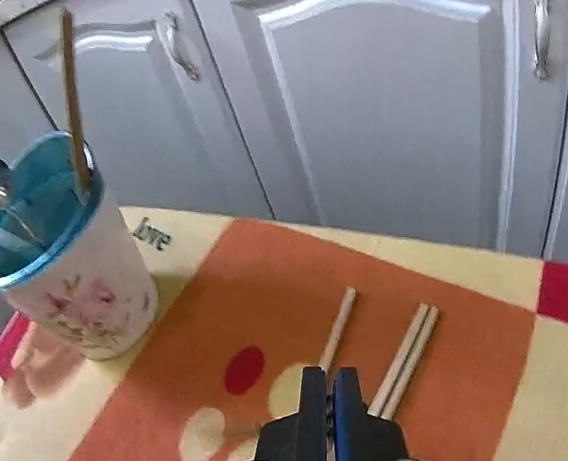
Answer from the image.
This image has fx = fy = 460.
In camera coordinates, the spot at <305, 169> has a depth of 68 centimeters.
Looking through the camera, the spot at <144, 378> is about 32 centimeters away.
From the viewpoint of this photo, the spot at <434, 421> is 24 centimeters away.
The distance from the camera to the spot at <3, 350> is 38 centimeters.
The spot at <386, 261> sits 33 centimeters from the camera.
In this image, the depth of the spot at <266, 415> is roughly 27 centimeters.
